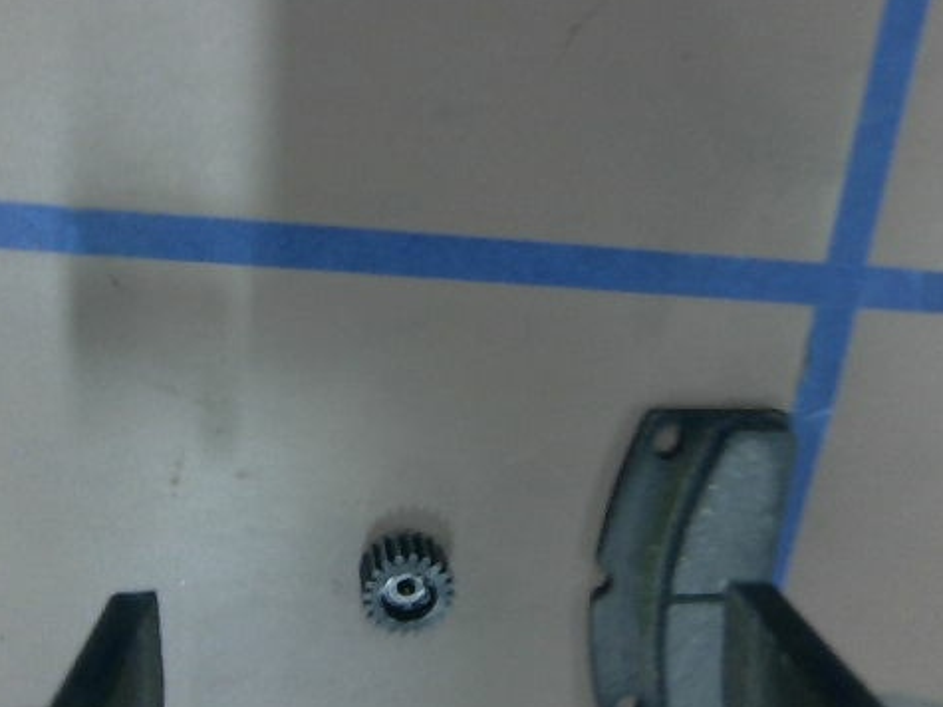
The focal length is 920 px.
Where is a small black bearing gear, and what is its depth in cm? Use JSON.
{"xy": [405, 576], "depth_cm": 21.2}
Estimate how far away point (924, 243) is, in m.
0.210
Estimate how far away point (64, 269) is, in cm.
19.4
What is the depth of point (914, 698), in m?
0.248
